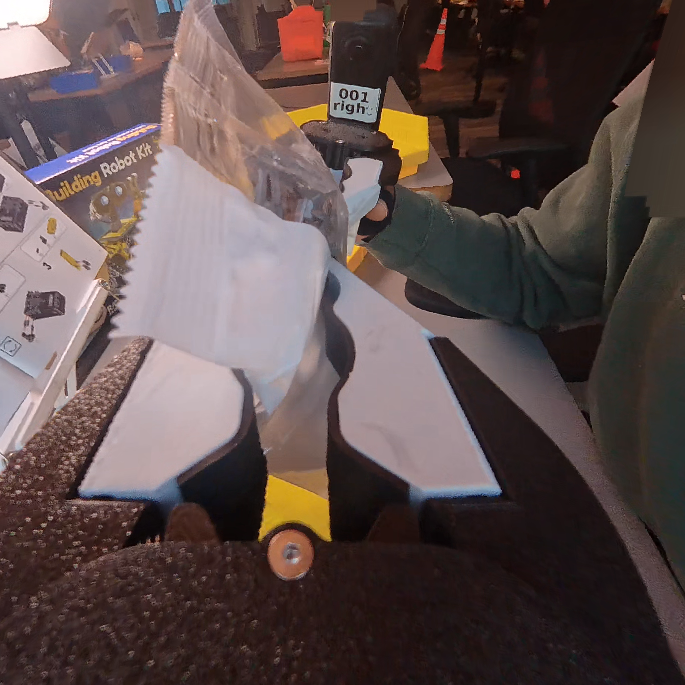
Quick one: depth of the spot at pixel 243,209, in centimetres? Leave out the unit.

9.1

Can you tell how much farther the camera is from the spot at pixel 548,103 than from the spot at pixel 174,259, in centimetres? Leave out the unit.

111.7

What is the depth value of the spot at pixel 281,225, in centimetres? Leave out the unit.

9.9

The spot at pixel 75,10 — depth, in centimetres? Leave out the unit.

50.5

